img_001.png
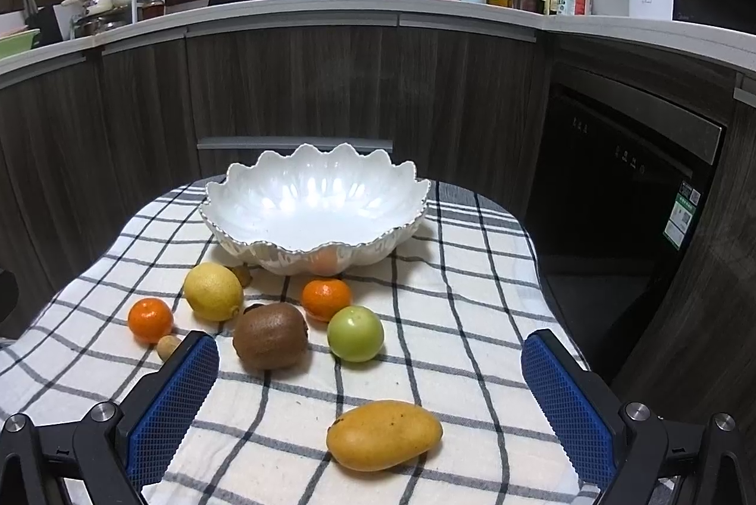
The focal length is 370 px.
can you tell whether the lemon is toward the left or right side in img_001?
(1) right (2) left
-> 2
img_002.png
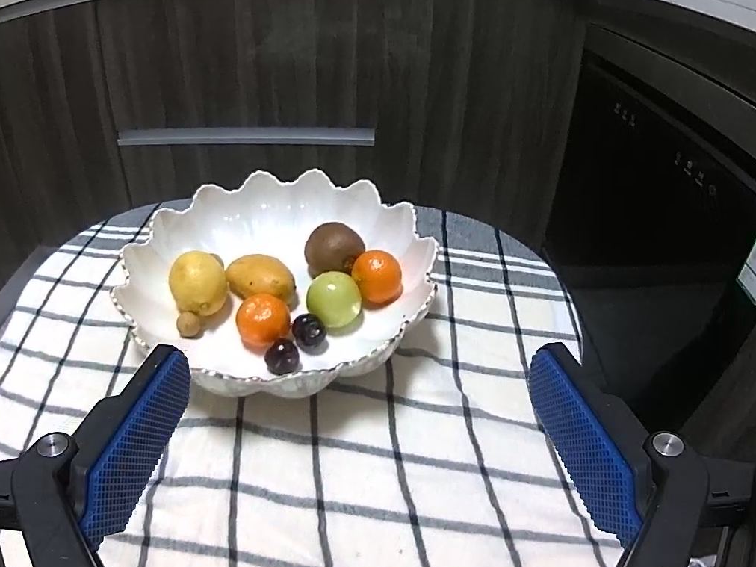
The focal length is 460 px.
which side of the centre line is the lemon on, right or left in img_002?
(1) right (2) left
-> 2
